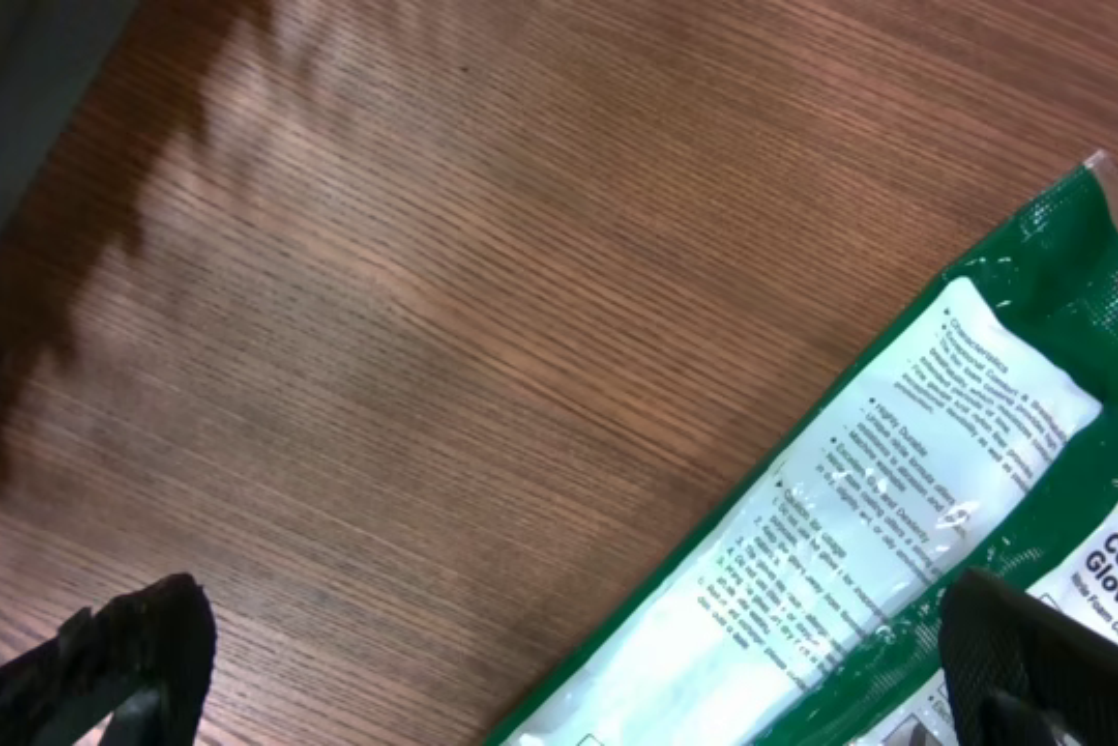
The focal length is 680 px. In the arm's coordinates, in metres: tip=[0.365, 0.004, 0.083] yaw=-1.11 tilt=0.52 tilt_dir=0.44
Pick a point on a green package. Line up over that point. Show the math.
Green package: at (1038, 411)
Going straight down, the gripper lands at: (581, 516)
Gap right in the picture ≈ 0.122 m
Gap up in the picture ≈ 0.031 m
Picture right, in the arm's axes = (cos(yaw), sin(yaw)) = (cos(-1.11), sin(-1.11)) = (0.445, -0.896)
Picture up, in the arm's axes = (-sin(yaw), cos(yaw)) = (0.896, 0.445)
Move = gap right * picture right + gap up * picture up = 0.122 * (0.445, -0.896) + 0.031 * (0.896, 0.445) = (0.082, -0.096) m
Target = tip + move = (0.365, 0.004) + (0.082, -0.096) = (0.447, -0.092) m
Length of the move = sqrt(0.082^2 + (-0.096)^2) = 0.126 m
Lined up already (within 0.02 m)? 0.126 >= 0.02, so no
